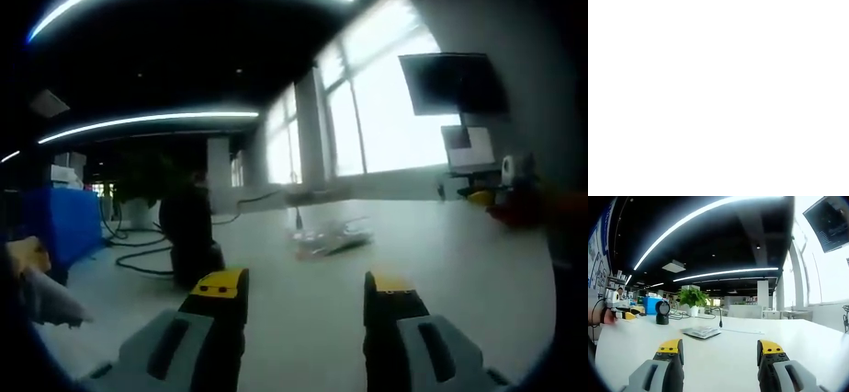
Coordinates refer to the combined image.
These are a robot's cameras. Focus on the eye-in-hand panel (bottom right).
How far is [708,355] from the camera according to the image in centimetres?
21.0

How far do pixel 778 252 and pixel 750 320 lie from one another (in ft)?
9.609

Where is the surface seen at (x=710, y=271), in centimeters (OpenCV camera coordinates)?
(-40.8, -108.0, 454.7)

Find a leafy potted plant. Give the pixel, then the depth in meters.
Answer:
(691, 298), 0.954 meters

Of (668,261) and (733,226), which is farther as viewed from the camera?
(668,261)

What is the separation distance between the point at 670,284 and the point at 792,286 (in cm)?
627.1

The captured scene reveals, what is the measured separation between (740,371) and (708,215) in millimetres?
2537

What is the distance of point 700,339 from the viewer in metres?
0.317

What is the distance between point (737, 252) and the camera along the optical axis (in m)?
3.001

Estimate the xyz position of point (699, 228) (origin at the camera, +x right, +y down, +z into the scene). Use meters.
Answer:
(-0.528, -1.760, 2.097)

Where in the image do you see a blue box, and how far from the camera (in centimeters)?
[649, 306], 65.4 centimeters

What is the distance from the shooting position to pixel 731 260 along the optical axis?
349.6 cm

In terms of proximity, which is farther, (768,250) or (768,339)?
(768,250)

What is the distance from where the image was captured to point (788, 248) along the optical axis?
2072 millimetres

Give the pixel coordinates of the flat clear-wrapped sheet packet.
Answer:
(701,331)

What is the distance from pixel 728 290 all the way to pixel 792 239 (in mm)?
4318

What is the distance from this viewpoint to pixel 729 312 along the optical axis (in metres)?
1.215

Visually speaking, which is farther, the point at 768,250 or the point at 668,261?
the point at 668,261

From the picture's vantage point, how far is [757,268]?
3680mm

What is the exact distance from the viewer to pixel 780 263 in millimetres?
3101

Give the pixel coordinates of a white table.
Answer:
[732, 364]
